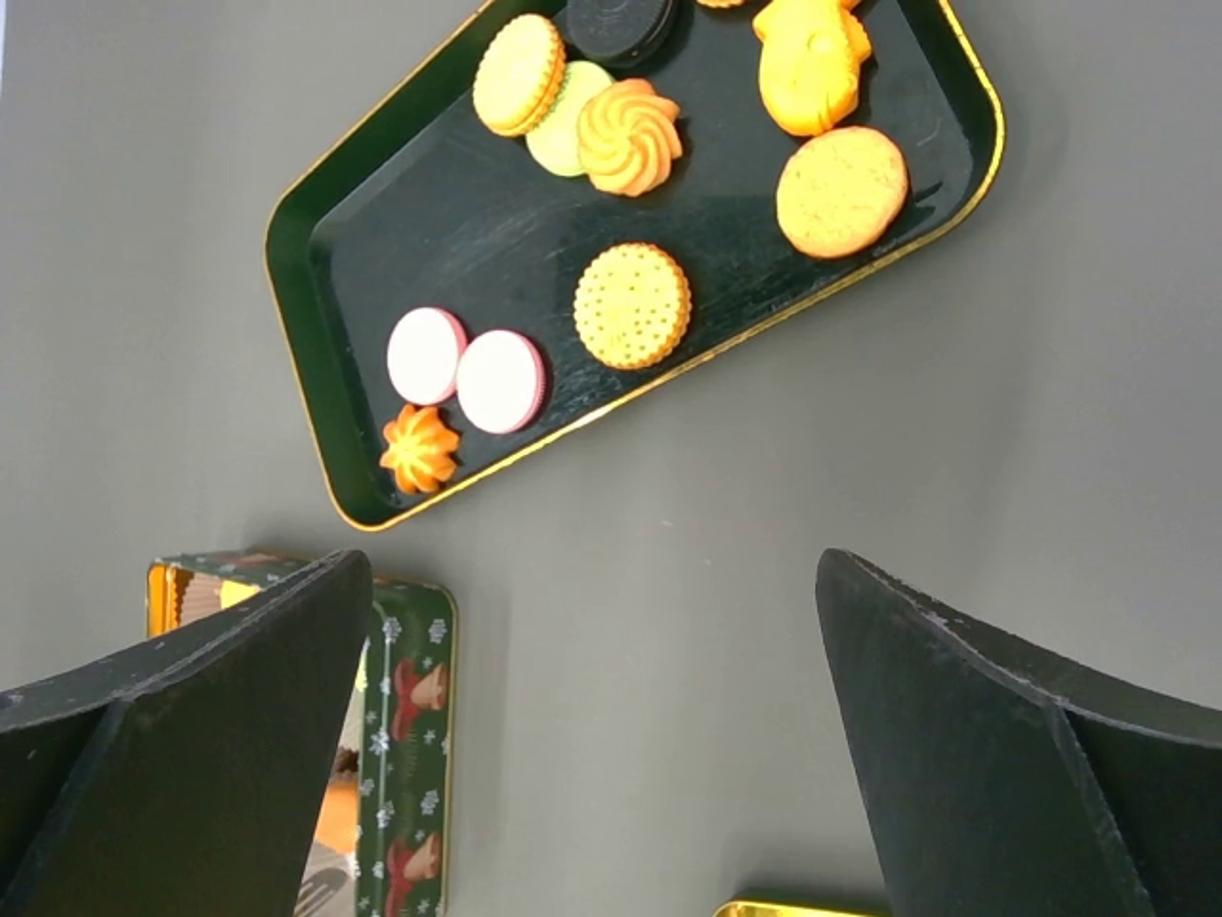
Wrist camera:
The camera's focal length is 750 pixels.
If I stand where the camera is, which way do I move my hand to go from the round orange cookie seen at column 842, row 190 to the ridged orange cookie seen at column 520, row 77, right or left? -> left
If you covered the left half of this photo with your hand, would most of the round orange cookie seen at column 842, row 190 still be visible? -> yes
